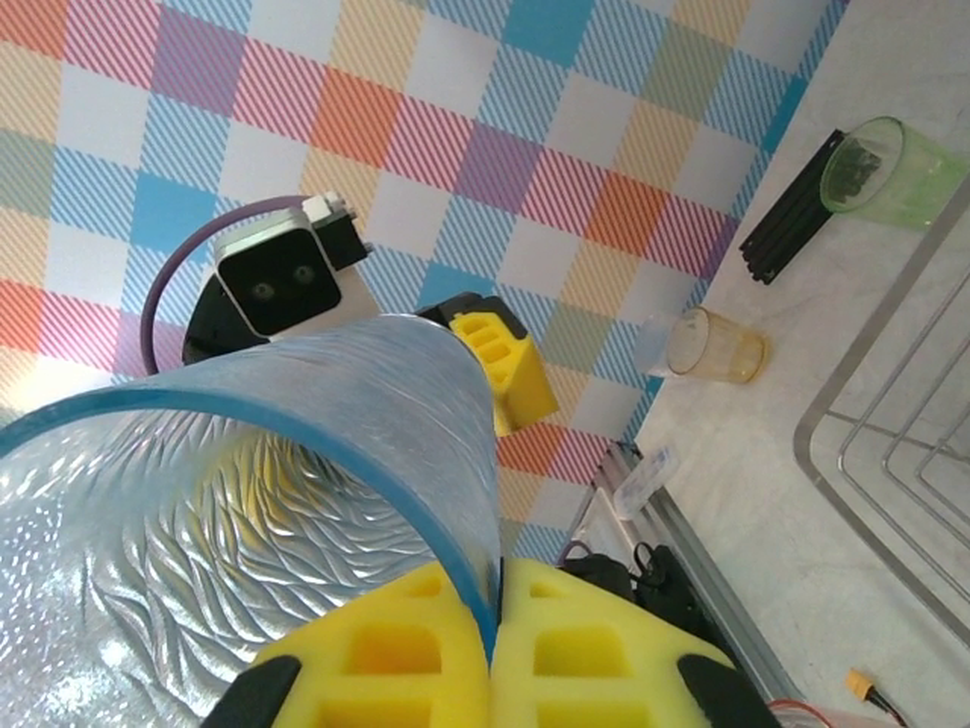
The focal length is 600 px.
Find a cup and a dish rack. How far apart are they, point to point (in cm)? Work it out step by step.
Cup: pixel (894, 193), depth ≈ 42.3 cm
Dish rack: pixel (884, 433), depth ≈ 45.3 cm
Gap in the image plane ≈ 17.6 cm
Depth gap = 45.3 - 42.3 = 3.0 cm
Distance = √(gap in the image plane² + depth gap²) = √(17.6² + 3.0²) = 17.9 cm
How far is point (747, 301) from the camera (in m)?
0.662
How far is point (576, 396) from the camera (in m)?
0.844
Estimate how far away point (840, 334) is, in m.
0.522
